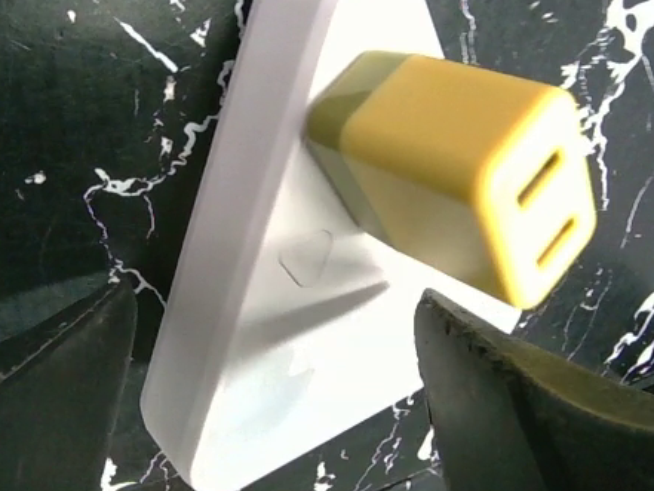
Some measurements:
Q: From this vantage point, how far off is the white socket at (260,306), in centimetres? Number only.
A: 13.2
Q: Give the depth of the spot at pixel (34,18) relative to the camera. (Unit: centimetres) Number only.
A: 11.4
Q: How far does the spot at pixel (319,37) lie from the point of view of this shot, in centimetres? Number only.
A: 11.4
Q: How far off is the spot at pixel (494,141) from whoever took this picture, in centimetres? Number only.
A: 9.0
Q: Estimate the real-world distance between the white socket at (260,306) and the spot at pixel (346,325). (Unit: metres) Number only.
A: 0.031
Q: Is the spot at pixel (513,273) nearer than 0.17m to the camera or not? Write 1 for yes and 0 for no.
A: 1
